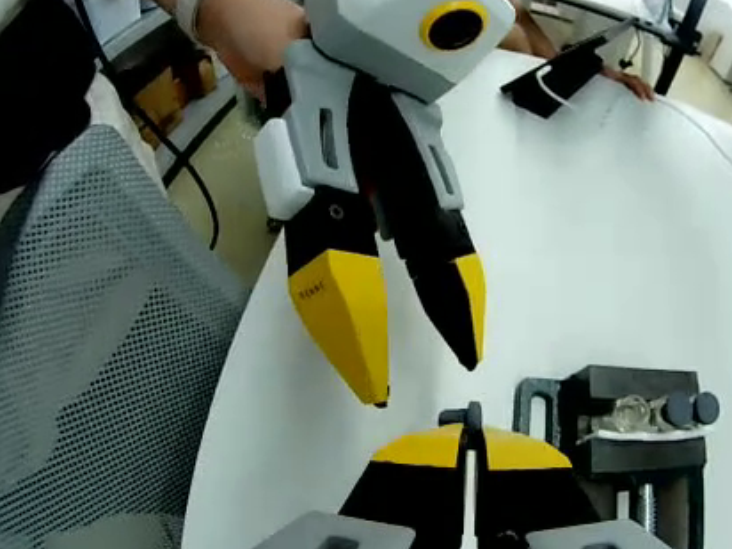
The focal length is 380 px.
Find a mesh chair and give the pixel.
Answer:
[54,384]

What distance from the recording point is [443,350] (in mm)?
228

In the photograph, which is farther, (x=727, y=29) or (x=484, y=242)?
(x=727, y=29)

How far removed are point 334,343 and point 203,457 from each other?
15.3 cm

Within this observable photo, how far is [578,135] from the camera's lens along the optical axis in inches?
13.75

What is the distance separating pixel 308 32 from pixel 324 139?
6.8 cm

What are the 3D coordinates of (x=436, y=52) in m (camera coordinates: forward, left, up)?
(0.131, -0.024, 0.089)

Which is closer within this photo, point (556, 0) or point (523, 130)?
point (523, 130)

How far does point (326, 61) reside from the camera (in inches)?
5.10

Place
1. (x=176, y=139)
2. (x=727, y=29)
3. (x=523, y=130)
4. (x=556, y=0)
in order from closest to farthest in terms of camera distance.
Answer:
(x=523, y=130)
(x=556, y=0)
(x=176, y=139)
(x=727, y=29)

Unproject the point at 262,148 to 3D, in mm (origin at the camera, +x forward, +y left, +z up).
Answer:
(122, 38, 42)

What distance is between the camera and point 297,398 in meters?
0.217

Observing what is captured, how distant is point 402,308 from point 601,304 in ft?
0.477

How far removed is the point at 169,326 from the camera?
22.9 centimetres

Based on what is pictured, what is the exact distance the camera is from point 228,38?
0.522ft

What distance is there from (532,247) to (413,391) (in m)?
0.144

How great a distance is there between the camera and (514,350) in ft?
0.734

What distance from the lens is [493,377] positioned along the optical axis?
0.215 m
